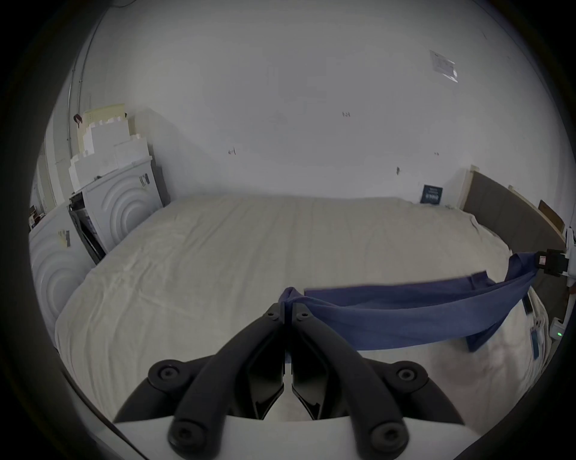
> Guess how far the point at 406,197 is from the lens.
About 89.5 centimeters
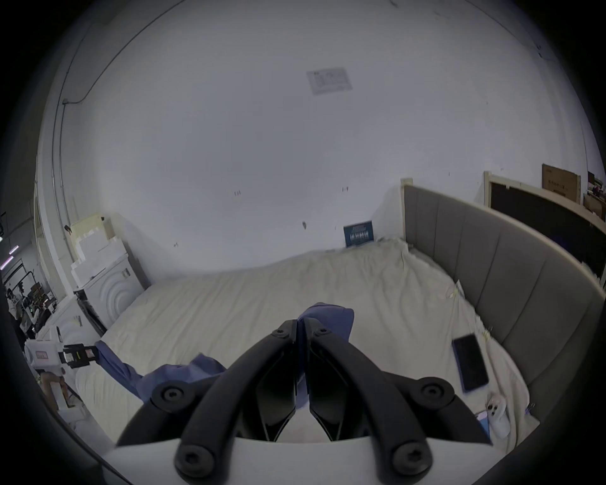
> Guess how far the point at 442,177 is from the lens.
About 87.9 centimeters
